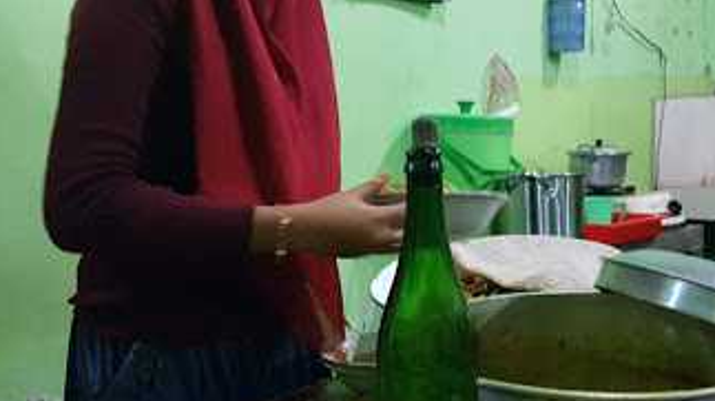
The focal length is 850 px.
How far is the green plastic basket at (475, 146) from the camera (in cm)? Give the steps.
Endpoints: (431, 118), (513, 118)
Actual size ≈ 19.1 cm
Size in the image = 513 - 431 = 82 px
Distance from the camera = focal length × actual size / size in the image = 850 × 19.1 / 82 = 198.0 cm
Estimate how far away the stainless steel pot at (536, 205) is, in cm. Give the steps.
Endpoints: (499, 218), (583, 218)
Actual size ≈ 20.5 cm
Size in the image = 583 - 499 = 84 px
Distance from the camera = focal length × actual size / size in the image = 850 × 20.5 / 84 = 207.4 cm
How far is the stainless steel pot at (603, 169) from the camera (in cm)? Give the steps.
Endpoints: (568, 164), (628, 164)
Actual size ≈ 17.5 cm
Size in the image = 628 - 568 = 60 px
Distance from the camera = focal length × actual size / size in the image = 850 × 17.5 / 60 = 247.9 cm
